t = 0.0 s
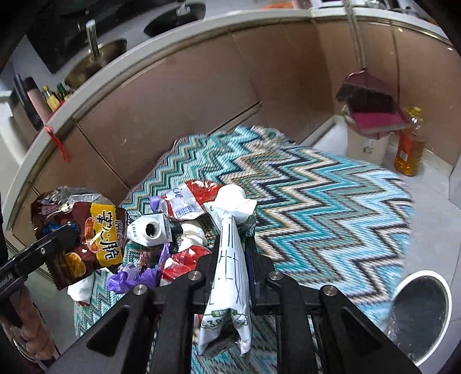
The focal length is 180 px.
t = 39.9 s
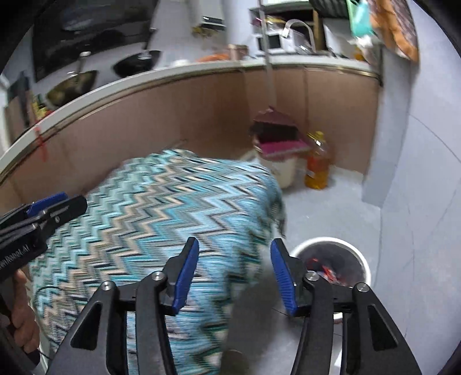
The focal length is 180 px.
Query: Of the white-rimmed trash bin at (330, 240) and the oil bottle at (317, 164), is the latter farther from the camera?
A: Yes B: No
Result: A
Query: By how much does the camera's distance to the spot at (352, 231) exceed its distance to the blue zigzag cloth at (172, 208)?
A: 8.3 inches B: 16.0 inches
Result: B
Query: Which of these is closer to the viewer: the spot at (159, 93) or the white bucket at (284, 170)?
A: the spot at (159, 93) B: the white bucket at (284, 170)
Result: A
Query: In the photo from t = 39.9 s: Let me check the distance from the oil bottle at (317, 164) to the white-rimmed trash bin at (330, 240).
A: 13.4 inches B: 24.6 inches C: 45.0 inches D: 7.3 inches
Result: B
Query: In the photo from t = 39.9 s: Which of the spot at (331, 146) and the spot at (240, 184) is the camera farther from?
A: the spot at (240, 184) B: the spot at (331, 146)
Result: B
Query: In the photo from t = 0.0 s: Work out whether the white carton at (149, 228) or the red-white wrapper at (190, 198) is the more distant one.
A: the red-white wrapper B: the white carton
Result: A
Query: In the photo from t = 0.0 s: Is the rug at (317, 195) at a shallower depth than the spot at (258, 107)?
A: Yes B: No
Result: A
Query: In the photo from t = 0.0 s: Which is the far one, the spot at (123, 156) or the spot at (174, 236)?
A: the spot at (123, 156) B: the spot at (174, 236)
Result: A
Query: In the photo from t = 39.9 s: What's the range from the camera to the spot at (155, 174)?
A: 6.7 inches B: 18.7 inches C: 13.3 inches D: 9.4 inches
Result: B
